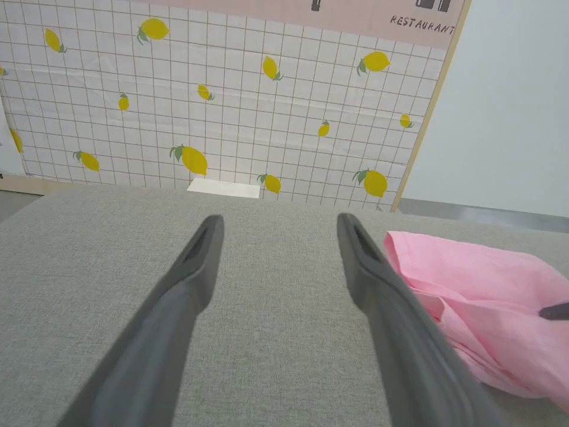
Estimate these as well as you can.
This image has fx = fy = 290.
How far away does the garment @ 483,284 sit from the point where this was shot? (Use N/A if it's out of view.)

25.8 centimetres

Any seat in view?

no

